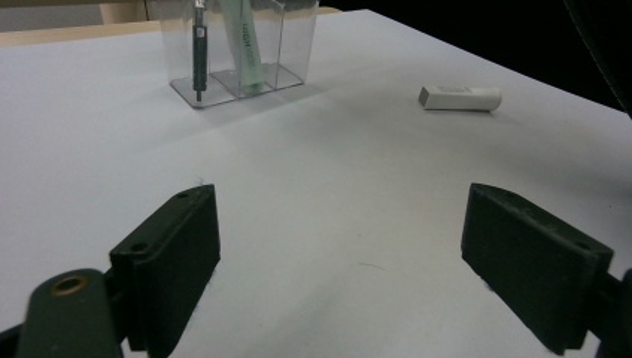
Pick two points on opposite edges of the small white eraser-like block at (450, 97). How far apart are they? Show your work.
Real span ≈ 9.3 cm
Opposite edges: (419, 97), (501, 99)
Span in pixels = √((501 - 419)² + (99 - 97)²) = 82 px
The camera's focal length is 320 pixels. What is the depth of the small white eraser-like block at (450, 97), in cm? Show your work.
Distance = focal length × real span / span in pixels = 320 × 9.3 / 82 = 36.3 cm
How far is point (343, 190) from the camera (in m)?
0.233
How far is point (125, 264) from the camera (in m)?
0.061
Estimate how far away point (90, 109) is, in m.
0.255
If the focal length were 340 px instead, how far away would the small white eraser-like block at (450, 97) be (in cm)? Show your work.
Distance = focal length × real span / span in pixels = 340 × 9.3 / 82 = 38.6 cm
